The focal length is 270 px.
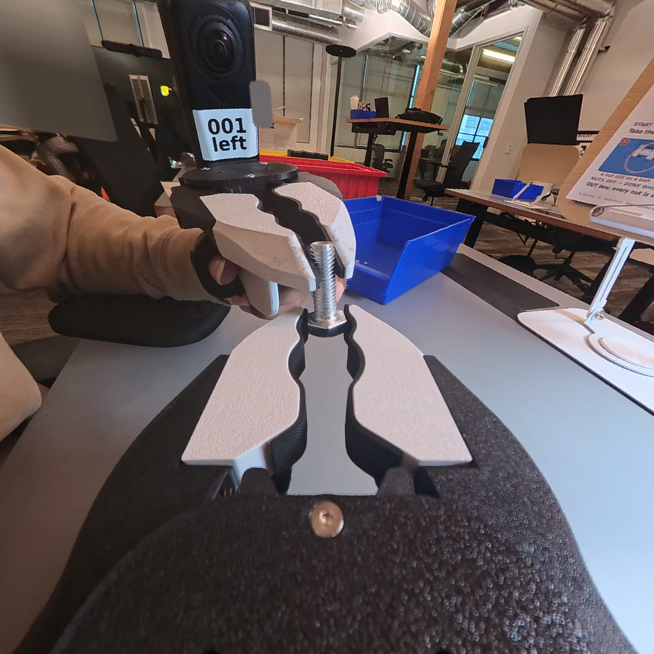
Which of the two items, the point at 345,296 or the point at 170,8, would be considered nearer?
the point at 170,8

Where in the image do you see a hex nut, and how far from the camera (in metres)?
(324, 323), 0.117 metres

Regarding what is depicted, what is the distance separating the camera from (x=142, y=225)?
0.29 metres

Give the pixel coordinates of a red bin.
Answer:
[339,177]

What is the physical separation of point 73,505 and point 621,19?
20.471 feet

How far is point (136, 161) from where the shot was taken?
1044 mm

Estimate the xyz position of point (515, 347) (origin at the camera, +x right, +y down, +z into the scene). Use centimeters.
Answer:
(24.4, 2.7, 35.6)

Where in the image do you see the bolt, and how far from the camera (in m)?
[322,279], 0.107 m

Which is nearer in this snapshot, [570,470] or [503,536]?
[503,536]

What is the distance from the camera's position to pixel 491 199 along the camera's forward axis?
74.41 inches

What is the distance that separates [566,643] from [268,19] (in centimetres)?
742.9

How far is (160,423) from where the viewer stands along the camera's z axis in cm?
7.1

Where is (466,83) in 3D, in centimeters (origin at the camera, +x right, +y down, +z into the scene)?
(235.9, -411.3, 463.0)

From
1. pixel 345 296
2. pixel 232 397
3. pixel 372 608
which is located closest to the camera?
pixel 372 608

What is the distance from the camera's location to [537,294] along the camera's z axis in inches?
19.80

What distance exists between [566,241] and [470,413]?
1.95 m

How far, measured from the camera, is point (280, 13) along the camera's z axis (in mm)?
4948

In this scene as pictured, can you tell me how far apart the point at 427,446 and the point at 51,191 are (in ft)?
1.32

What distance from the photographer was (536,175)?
1.76 meters

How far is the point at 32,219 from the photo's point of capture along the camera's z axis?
26.2 centimetres
